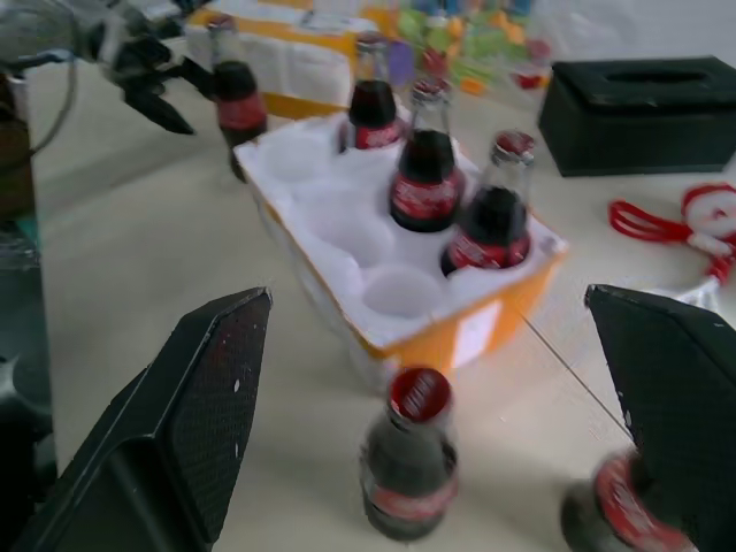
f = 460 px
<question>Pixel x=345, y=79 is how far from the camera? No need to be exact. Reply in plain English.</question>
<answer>Its depth is about 0.56 metres.</answer>
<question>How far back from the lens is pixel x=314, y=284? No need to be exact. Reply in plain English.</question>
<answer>Looks like 0.36 metres.</answer>
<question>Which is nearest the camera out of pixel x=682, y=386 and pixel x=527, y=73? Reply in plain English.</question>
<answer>Pixel x=682, y=386, it seems.</answer>
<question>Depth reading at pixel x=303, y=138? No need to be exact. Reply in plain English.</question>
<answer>0.43 metres from the camera.</answer>
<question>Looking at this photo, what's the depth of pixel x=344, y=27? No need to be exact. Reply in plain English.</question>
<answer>It's about 0.58 metres away.</answer>
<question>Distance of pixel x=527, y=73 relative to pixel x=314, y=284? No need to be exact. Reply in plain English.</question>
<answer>That's roughly 0.50 metres.</answer>
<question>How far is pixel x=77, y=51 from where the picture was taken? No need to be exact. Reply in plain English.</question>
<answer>Depth: 0.46 metres.</answer>
